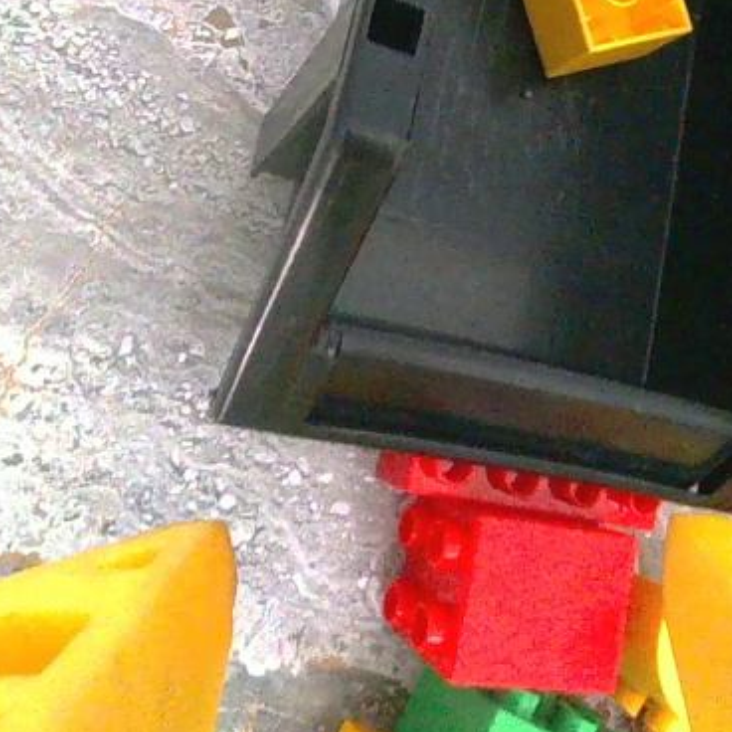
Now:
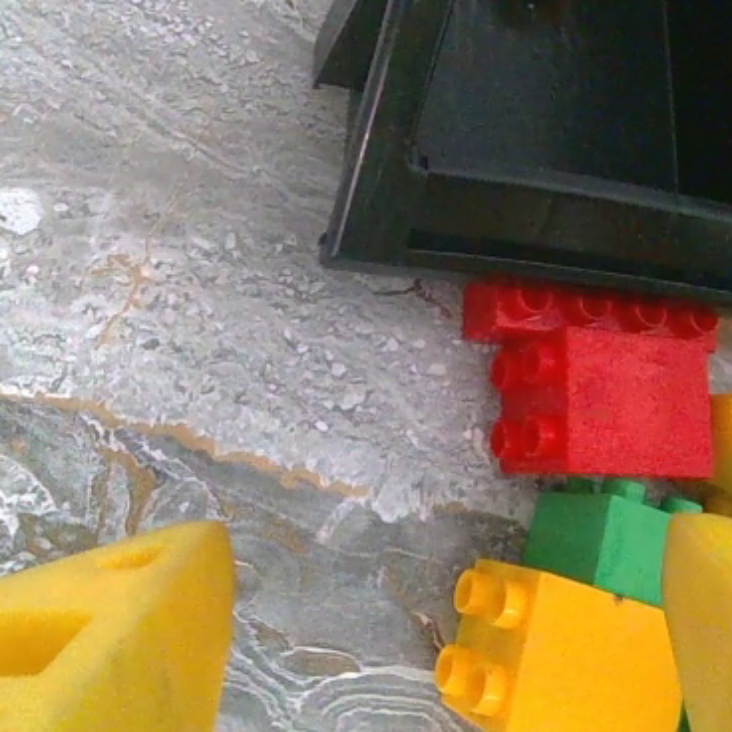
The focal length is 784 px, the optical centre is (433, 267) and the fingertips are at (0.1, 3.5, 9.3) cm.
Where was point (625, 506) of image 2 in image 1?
[510, 723]
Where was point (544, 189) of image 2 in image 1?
[475, 377]
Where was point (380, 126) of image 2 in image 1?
[281, 315]
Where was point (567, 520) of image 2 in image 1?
[450, 711]
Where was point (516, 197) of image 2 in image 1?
[441, 381]
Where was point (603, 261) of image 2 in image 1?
[538, 445]
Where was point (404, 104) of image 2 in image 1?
[310, 299]
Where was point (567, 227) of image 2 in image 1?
[500, 411]
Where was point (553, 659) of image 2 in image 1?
out of view
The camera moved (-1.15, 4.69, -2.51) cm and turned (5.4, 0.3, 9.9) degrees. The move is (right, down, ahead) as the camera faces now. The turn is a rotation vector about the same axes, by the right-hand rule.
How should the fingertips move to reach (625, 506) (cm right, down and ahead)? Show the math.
Same point in image 1: (510, 723)
Lens distortion: small
Without the rotation = (510, 723) rotated by (-5.4, -0.3, -9.9) degrees = (599, 806)
Parallax in y = 806 - 506 = 300 px
Pixels from centre = 806 - 267 = 539 px
Depth = (focal length · move down - pixels from centre · move ahead) / parallax = (784 · 4.69 - 539 · (-2.51)) / 300 = (3676.96 - (-1352.89)) / 300 = 5029.85 / 300 = 16.8 cm
Right of the camera = (x - centre x) · depth / focal length = (625 - 433) · 16.8 / 784 = 4.1 cm
Down from the camera = (y - centre y) · depth / focal length = (506 - 267) · 16.8 / 784 = 5.1 cm
Offset = (right, down, depth) - fingertips = (4.1, 5.1, 16.8) - (0.1, 3.5, 9.3) = (4.0, 1.6, 7.5) cm
Is that point where the fingertips would close? no
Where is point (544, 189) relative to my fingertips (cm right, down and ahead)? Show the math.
Same point in image 1: (475, 377)
Lens distortion: small
Without the rotation = (475, 377) rotated by (-5.4, -0.3, -9.9) degrees = (497, 444)
Parallax in y = 444 - 189 = 255 px
Pixels from centre = 444 - 267 = 177 px
Depth = (focal length · move down - pixels from centre · move ahead) / parallax = (784 · 4.69 - 177 · (-2.51)) / 255 = (3676.96 - (-444.27)) / 255 = 4121.23 / 255 = 16.2 cm
Right of the camera = (x - centre x) · depth / focal length = (544 - 433) · 16.2 / 784 = 2.3 cm
Down from the camera = (y - centre y) · depth / focal length = (189 - 267) · 16.2 / 784 = -1.6 cm
Offset = (right, down, depth) - fingertips = (2.3, -1.6, 16.2) - (0.1, 3.5, 9.3) = (2.2, -5.1, 6.9) cm
Is that point where the fingertips would close? no
